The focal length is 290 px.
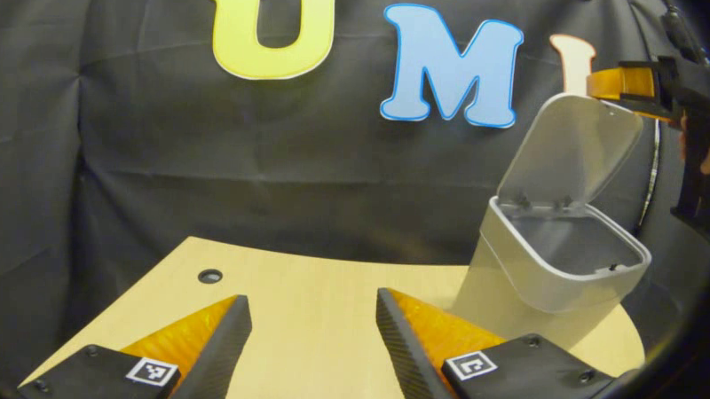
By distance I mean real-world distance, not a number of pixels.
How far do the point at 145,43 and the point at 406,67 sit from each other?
73.1 centimetres

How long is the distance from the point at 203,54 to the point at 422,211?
2.436 ft

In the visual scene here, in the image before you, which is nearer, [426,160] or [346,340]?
[346,340]

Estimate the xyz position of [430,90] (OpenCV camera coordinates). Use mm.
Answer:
(194, -289, 626)

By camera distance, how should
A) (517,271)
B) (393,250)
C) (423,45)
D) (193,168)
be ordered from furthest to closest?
1. (393,250)
2. (193,168)
3. (423,45)
4. (517,271)

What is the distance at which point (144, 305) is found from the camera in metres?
0.41

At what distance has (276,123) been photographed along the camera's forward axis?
64.2 centimetres

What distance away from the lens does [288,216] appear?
0.75 m

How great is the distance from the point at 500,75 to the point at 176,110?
0.87m

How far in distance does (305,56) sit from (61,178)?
2.845 ft

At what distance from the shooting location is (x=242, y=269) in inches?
23.74

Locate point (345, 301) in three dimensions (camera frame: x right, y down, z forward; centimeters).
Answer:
(-1.2, 23.7, 55.2)

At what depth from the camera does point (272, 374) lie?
349mm

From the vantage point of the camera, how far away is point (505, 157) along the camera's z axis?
696 millimetres

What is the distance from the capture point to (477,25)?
0.56m

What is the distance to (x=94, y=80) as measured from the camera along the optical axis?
0.54 m

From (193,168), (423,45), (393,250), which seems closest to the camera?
(423,45)

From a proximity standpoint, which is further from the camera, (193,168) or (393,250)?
(393,250)

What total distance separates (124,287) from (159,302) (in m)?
0.73

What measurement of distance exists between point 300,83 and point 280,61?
3.24 inches

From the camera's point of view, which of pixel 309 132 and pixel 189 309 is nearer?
pixel 189 309

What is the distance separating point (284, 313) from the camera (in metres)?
0.49

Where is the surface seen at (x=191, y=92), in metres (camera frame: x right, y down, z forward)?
(-0.415, -0.311, 0.594)
